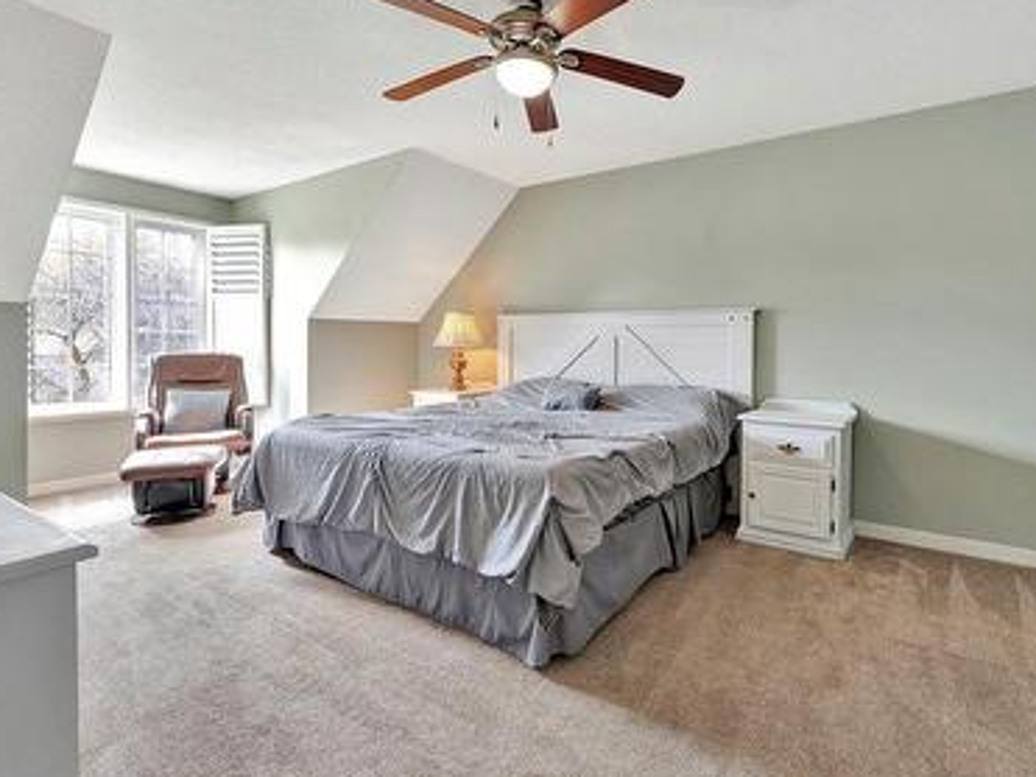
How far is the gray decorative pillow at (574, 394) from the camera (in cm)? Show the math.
Edges: (542, 394), (600, 396)
Real size ~ 39.2 cm
Size in the image = sqrt((600 - 542)**2 + (396 - 394)**2) = 58 px
Focal length ~ 550 px
Distance = focal length * real size / size in the image = 550 * 39.2 / 58 = 371.7 cm
